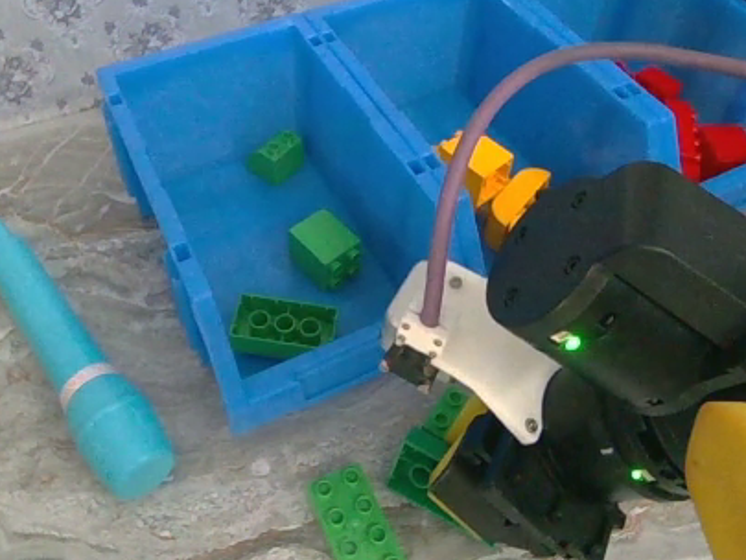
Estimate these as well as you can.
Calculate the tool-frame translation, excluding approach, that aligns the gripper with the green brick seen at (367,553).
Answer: Right by 2.4cm, down by 25.7cm.
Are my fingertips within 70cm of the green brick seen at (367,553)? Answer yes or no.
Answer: Yes.
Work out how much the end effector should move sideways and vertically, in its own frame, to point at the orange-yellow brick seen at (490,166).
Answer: Right by 11.3cm, down by 13.0cm.
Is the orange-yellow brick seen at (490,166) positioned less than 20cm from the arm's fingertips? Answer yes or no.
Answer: No.
